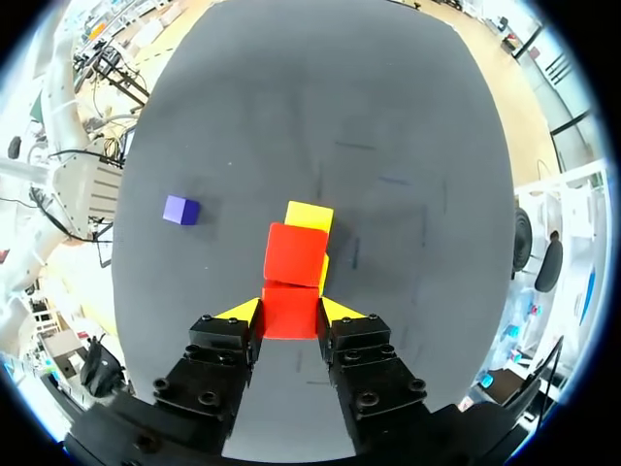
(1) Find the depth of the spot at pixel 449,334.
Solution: Around 0.198 meters.
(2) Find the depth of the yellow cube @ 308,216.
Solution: Around 0.133 meters.
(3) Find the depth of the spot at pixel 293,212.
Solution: Around 0.134 meters.
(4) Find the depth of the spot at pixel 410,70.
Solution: Around 0.218 meters.
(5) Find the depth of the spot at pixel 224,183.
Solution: Around 0.231 meters.
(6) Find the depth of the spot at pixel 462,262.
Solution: Around 0.202 meters.
